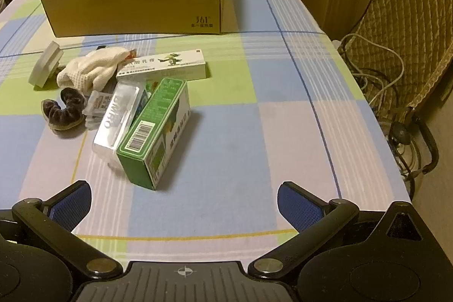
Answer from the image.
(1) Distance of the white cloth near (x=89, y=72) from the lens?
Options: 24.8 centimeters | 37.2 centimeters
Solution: 37.2 centimeters
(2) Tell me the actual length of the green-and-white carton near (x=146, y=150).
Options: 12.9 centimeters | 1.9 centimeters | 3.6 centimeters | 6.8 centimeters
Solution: 12.9 centimeters
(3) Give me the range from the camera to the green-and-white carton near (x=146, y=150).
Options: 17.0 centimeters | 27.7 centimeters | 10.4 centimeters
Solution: 27.7 centimeters
